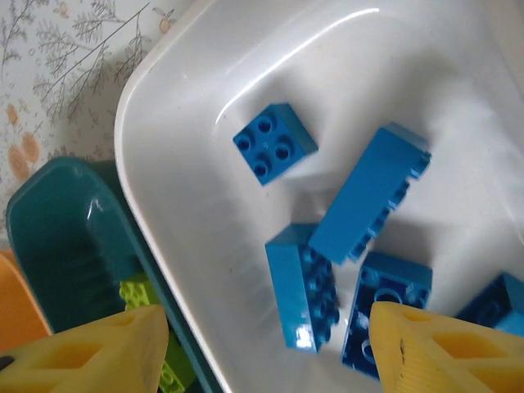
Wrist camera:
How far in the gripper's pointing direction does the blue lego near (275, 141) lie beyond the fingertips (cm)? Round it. 9
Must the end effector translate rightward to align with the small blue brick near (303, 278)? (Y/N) Y.
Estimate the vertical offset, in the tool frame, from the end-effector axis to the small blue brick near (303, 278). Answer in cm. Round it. down by 3
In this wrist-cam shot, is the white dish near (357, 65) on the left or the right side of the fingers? right
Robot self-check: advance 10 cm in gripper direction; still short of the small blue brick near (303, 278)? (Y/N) N.
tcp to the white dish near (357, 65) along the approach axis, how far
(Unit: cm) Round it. 9
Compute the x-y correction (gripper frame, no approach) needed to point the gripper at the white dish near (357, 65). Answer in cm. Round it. right by 4, then up by 6
